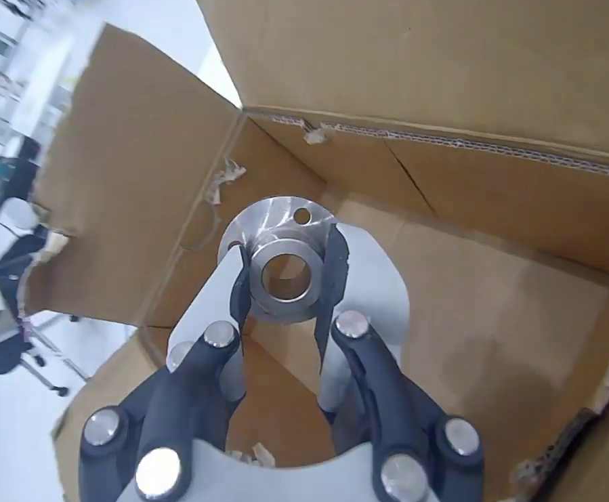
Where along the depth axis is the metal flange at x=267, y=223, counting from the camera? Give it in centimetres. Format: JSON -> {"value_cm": 13.5}
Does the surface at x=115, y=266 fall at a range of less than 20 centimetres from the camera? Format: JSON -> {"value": false}
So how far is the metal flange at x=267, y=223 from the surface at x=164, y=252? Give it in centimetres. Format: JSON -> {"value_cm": 19.3}
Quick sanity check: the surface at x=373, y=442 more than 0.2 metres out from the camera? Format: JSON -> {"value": false}
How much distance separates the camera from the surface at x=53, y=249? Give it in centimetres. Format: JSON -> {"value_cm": 22.9}
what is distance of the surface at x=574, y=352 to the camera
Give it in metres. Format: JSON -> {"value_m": 0.234}
